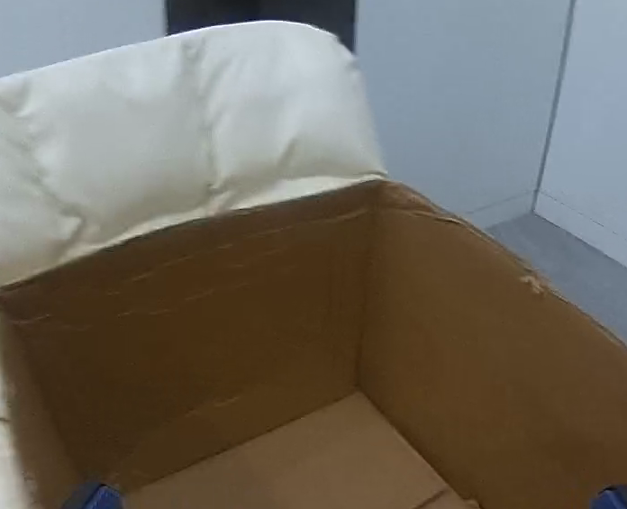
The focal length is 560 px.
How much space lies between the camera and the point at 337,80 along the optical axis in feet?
1.844

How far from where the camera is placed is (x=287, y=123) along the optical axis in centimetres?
54.7

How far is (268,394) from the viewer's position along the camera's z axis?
0.454 m

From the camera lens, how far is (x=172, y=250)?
34.2cm

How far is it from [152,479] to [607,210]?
1.547 m

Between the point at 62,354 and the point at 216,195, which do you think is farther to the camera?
the point at 216,195

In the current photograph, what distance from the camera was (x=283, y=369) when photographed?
451 mm

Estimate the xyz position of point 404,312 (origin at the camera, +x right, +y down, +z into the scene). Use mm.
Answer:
(69, 44, 421)

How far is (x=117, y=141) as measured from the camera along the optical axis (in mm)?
483

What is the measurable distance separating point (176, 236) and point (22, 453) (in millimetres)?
172

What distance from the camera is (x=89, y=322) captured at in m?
0.330

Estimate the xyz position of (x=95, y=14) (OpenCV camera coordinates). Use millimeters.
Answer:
(-342, -383, 767)

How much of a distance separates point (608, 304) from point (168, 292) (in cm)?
133.6

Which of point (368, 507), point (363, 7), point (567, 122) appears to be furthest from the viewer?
point (567, 122)

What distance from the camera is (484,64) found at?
1.365 m

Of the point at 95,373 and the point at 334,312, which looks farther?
the point at 334,312

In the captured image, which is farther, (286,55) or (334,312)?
(286,55)

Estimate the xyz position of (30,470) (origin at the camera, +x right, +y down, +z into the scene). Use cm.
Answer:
(-11.5, 8.2, 18.9)

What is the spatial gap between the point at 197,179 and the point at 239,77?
0.361 feet

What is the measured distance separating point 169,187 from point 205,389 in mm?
206

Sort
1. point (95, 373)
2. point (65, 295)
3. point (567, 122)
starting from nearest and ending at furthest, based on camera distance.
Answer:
point (65, 295)
point (95, 373)
point (567, 122)

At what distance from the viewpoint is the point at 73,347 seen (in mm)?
331

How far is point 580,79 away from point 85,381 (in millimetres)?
1591
